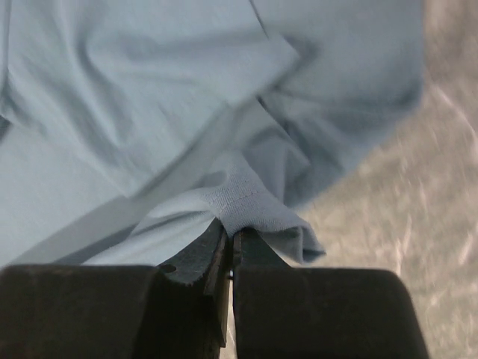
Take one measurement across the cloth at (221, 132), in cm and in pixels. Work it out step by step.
Real span ≈ 29.9 cm
Opposite edges: (9, 132), (389, 132)
Span in the image = 389 - 9 = 380 px
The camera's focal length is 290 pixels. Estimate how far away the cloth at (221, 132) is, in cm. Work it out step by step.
Distance = focal length × real span / span in the image = 290 × 29.9 / 380 = 22.8 cm
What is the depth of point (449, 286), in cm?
23.3
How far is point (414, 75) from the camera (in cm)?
18.3
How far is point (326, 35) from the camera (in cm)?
18.3
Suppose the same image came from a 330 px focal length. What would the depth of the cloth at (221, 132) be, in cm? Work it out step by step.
Distance = focal length × real span / span in the image = 330 × 29.9 / 380 = 26.0 cm
